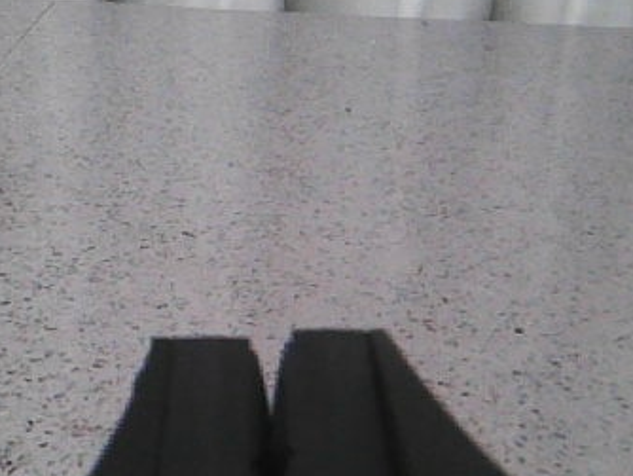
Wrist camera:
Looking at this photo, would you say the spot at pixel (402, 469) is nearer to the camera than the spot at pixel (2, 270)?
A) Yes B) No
A
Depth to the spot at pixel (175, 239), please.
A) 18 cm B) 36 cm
B
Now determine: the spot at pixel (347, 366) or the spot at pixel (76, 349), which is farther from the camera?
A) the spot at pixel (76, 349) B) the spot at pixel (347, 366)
A
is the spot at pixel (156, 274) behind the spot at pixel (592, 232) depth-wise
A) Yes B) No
B
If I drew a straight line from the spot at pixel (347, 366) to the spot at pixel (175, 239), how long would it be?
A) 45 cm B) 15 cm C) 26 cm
C
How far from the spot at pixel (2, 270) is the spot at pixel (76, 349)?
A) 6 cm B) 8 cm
A
